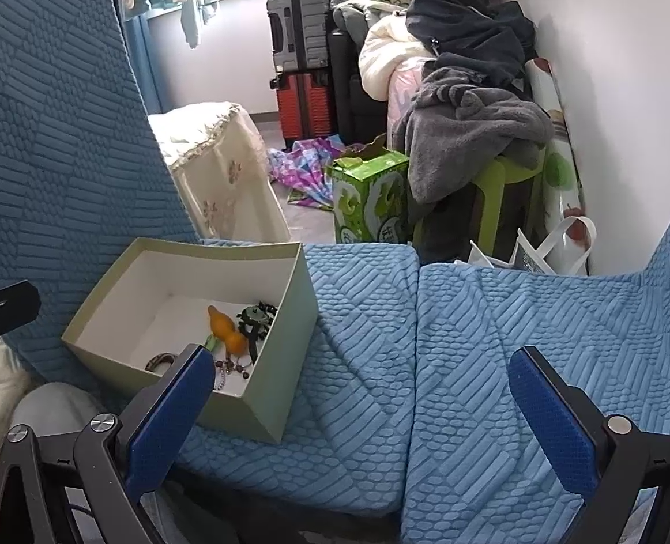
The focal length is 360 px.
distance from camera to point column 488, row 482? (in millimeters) Depth: 257 millimeters.
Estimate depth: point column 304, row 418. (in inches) 13.1 inches or so.
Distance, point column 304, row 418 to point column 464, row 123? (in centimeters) It comes to 61.2 centimeters.
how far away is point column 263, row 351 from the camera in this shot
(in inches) The depth is 10.7 inches.
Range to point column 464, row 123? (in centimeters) Its depth is about 63.6 centimeters.
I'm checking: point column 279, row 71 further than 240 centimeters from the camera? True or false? False.
